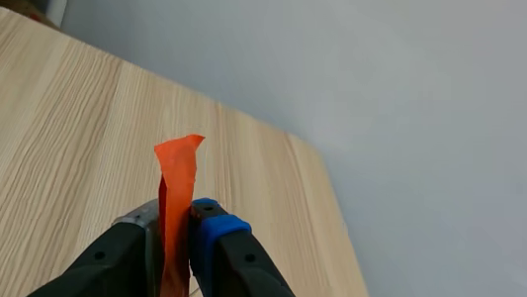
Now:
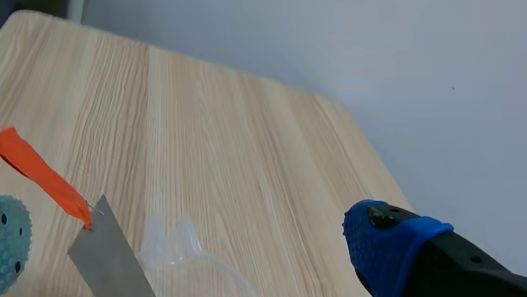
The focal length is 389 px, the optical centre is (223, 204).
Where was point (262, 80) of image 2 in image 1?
[237, 115]
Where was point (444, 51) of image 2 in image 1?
[421, 121]
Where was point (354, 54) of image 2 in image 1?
[334, 105]
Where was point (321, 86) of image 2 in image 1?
[297, 129]
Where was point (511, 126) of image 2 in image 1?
[473, 205]
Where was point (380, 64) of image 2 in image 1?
[358, 120]
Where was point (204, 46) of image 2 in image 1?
[186, 64]
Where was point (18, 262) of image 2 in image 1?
on the gripper
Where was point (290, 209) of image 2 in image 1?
hidden
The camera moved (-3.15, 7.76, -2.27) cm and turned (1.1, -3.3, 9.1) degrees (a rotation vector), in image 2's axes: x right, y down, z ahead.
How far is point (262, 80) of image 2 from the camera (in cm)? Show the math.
In image 1: (237, 115)
Lens distortion: small
Without the rotation = (237, 115) rotated by (-1.1, 3.3, -9.1) degrees = (246, 120)
Parallax in y = 120 − 80 = 40 px
Pixels from centre = 120 − 204 = -84 px
Depth = (focal length × move down − pixels from centre × move ahead) ÷ parallax = (389 × 7.76 − (-84) × (-2.27)) ÷ 40 = (3018.64 − 190.68) ÷ 40 = 2827.96 ÷ 40 = 70.7 cm
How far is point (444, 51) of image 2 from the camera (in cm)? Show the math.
In image 1: (421, 121)
Lens distortion: small
Without the rotation = (421, 121) rotated by (-1.1, 3.3, -9.1) degrees = (433, 94)
Parallax in y = 94 − 51 = 43 px
Pixels from centre = 94 − 204 = -110 px
Depth = (focal length × move down − pixels from centre × move ahead) ÷ parallax = (389 × 7.76 − (-110) × (-2.27)) ÷ 43 = (3018.64 − 249.7) ÷ 43 = 2768.94 ÷ 43 = 64.4 cm
